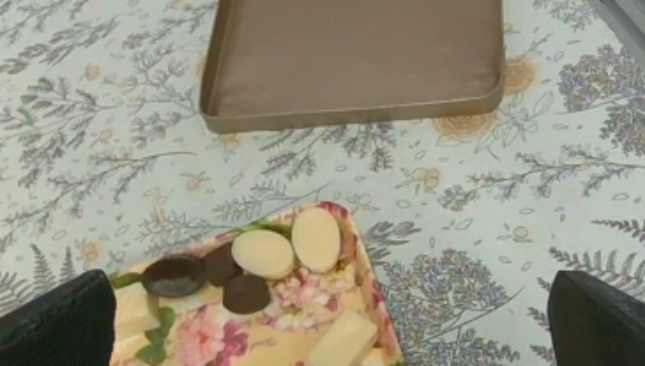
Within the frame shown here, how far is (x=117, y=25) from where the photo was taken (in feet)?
1.998

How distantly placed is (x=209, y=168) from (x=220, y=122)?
3.2 centimetres

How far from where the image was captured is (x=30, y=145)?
557 mm

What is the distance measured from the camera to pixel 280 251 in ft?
1.422

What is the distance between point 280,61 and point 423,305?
0.216 meters

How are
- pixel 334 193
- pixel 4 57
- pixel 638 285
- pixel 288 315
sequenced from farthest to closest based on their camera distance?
pixel 4 57
pixel 334 193
pixel 288 315
pixel 638 285

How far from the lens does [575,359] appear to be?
0.134 m

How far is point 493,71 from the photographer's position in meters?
0.487

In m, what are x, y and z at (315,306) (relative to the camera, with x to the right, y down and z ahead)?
(-0.004, 0.069, 0.425)

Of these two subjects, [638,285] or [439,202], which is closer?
[638,285]

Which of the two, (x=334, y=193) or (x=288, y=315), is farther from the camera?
(x=334, y=193)

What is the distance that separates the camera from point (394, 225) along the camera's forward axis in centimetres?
44.7

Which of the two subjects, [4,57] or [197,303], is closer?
[197,303]

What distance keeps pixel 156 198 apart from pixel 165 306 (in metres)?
0.084

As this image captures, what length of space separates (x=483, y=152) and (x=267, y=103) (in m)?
0.152

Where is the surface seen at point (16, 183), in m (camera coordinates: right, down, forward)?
(-0.214, 0.000, 0.540)

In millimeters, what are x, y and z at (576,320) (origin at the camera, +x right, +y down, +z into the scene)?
(45, 25, 134)

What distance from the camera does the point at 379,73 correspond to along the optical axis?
1.676 feet

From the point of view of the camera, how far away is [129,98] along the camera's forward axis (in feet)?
1.835

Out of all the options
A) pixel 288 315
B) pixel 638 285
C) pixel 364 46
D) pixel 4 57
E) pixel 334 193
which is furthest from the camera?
pixel 4 57

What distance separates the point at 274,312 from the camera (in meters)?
0.429

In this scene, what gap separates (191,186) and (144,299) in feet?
0.296

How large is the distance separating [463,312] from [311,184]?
0.128m
